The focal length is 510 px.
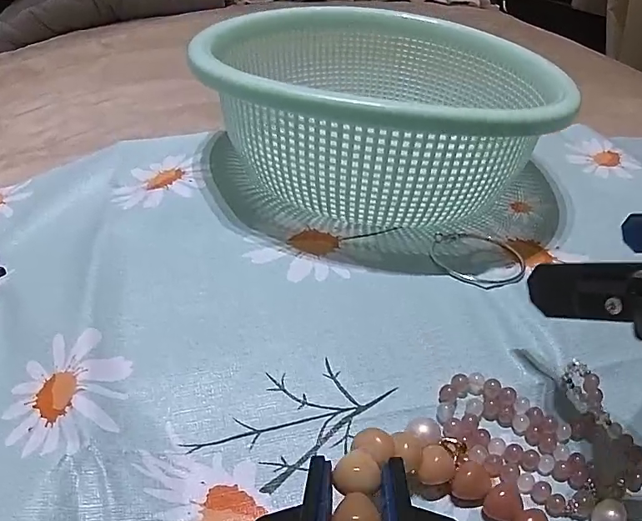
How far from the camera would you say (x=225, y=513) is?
5.07 inches

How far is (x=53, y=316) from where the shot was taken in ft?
0.639

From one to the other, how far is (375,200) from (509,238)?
7.8 centimetres

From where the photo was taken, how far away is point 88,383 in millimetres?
161

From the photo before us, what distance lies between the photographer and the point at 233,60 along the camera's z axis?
287 mm

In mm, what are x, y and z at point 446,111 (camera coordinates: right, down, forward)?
(46, -57, 183)

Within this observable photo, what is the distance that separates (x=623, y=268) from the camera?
13.4 centimetres

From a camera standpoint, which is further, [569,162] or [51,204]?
[569,162]

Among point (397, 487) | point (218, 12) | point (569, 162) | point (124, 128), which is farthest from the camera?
point (218, 12)

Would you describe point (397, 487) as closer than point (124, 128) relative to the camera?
Yes

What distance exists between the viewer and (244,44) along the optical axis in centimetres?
29.6

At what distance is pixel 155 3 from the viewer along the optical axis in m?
1.096

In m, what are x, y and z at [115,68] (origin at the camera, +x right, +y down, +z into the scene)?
(-0.252, -0.244, 0.571)

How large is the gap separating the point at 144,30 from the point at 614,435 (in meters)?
0.950

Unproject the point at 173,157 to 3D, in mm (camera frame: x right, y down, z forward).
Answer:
(-87, -62, 293)

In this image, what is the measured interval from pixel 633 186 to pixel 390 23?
0.662 feet

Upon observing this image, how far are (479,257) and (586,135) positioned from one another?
8.37 inches

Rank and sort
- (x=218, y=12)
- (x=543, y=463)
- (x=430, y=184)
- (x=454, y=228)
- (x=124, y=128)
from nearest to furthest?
(x=543, y=463), (x=430, y=184), (x=454, y=228), (x=124, y=128), (x=218, y=12)

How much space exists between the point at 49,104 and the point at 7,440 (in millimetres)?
442

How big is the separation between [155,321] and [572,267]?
0.148m

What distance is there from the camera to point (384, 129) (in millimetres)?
185

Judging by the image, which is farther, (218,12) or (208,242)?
(218,12)

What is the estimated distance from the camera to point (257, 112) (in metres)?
0.205
